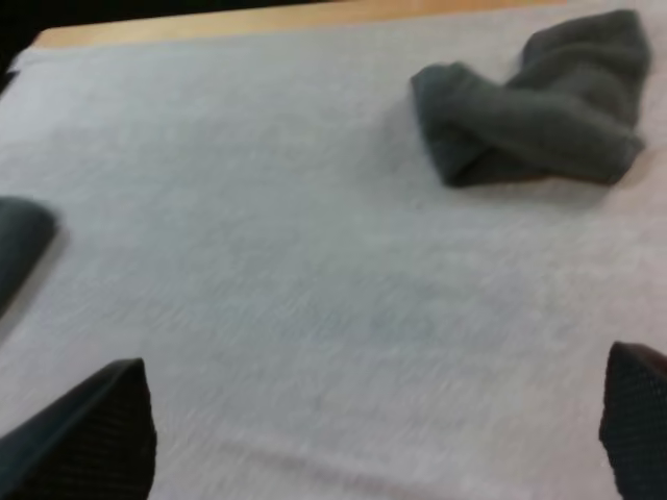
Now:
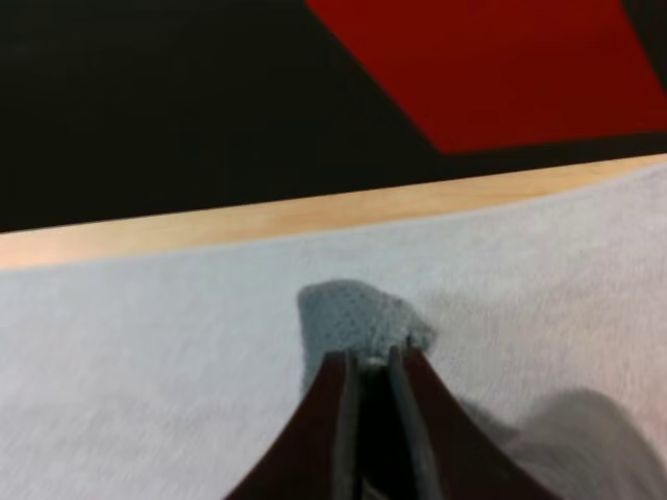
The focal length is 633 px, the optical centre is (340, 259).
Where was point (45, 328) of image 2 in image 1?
[227, 78]
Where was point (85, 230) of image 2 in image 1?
[262, 16]
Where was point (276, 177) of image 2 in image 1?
out of view
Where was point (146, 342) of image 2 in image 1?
[306, 87]
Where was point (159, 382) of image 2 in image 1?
[315, 112]
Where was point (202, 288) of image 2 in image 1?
[354, 53]
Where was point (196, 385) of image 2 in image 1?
[344, 114]
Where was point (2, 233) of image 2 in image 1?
[194, 18]
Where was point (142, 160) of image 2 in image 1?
out of view
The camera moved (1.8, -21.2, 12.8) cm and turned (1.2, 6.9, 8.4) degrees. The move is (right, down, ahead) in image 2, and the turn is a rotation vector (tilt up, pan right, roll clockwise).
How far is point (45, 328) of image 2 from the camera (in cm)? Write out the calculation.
Same point in image 1: (227, 78)
Lens distortion: small
Corrected for the turn = (227, 78) rotated by (-1.2, -6.9, -8.4) degrees = (122, 111)
Disparity in y = 111 - 328 = -217 px
Pixels from centre = 111 - 259 = -148 px
Depth = (focal length * move down - pixels from centre * move ahead) / disparity = (633 * (-21.2) - (-148) * 12.8) / (-217) = (-13419.6 - (-1894.4)) / (-217) = -11525.2 / (-217) = 53.1 cm
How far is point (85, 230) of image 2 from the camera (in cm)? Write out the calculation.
Same point in image 1: (262, 16)
Lens distortion: small
Corrected for the turn = (262, 16) rotated by (-1.2, -6.9, -8.4) degrees = (149, 45)
Disparity in y = 45 - 230 = -185 px
Pixels from centre = 45 - 259 = -214 px
Depth = (focal length * move down - pixels from centre * move ahead) / disparity = (633 * (-21.2) - (-214) * 12.8) / (-185) = (-13419.6 - (-2739.2)) / (-185) = -10680.4 / (-185) = 57.7 cm
